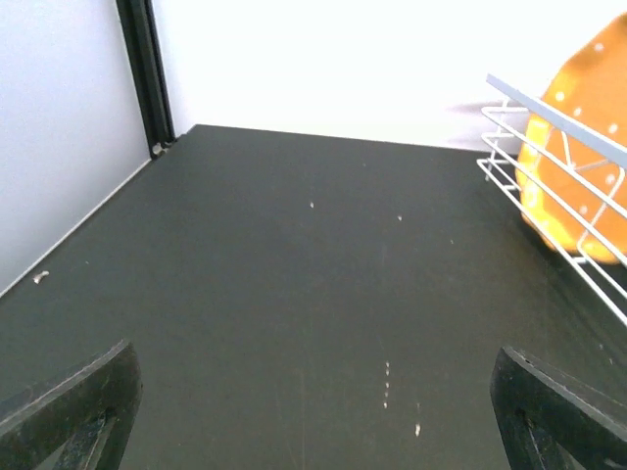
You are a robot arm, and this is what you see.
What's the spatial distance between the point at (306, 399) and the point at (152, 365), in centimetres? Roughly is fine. 9 cm.
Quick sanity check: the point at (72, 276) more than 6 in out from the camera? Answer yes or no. Yes.
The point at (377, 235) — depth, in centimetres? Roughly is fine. 34 cm.
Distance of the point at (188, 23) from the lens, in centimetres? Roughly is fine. 47 cm.
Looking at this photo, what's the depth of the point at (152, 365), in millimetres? 225 mm.
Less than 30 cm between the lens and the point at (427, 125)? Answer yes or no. No.
